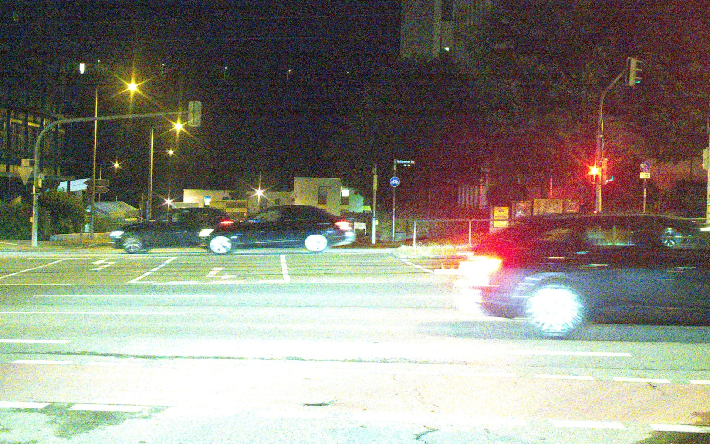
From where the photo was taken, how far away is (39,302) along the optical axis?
1937 cm

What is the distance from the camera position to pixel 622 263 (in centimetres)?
1452

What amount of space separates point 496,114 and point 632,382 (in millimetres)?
48309

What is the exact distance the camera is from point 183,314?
17.1m

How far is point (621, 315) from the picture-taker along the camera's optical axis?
14.5 m

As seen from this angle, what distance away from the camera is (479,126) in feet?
192

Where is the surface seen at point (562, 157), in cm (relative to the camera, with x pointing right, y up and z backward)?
(842, 237, -5091)

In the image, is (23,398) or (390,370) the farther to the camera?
(390,370)

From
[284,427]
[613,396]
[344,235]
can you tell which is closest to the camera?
[284,427]

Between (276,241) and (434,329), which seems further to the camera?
(276,241)

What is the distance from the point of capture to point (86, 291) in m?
21.8

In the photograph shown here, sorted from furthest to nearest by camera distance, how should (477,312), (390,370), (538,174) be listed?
(538,174) → (477,312) → (390,370)

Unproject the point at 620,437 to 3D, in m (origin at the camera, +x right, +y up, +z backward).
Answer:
(1.86, -1.51, -8.78)

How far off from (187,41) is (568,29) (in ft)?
90.0

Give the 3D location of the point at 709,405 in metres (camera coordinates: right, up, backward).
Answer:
(2.90, -1.52, -10.29)

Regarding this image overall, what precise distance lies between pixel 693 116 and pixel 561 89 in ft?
21.2

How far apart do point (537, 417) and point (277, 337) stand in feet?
18.3

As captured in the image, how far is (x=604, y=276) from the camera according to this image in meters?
14.5

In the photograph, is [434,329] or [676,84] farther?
[676,84]

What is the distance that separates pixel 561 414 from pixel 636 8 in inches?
1929

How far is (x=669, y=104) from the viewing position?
5357 centimetres

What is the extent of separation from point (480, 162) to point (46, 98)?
2960 centimetres

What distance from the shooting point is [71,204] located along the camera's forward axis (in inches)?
2693
